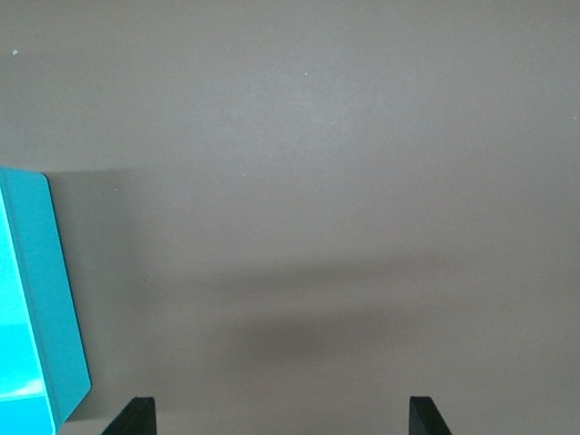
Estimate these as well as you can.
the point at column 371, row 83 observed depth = 0.532 m
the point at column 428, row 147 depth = 0.536 m
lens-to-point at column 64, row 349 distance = 0.537 m
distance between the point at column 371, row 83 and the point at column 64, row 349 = 0.503 m
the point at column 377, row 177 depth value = 0.543 m
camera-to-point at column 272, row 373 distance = 0.576 m
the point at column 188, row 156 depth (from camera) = 0.552 m
